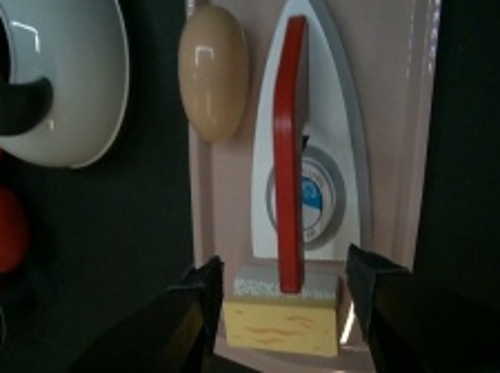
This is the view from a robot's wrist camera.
1. How far into the scene is the iron, counting from the camera?
The depth is 15 centimetres.
2. Ignore everything else; how wide is the egg?
4 centimetres wide.
3. Looking at this photo, what's the depth of the salmon-pink tray?
Roughly 20 centimetres.
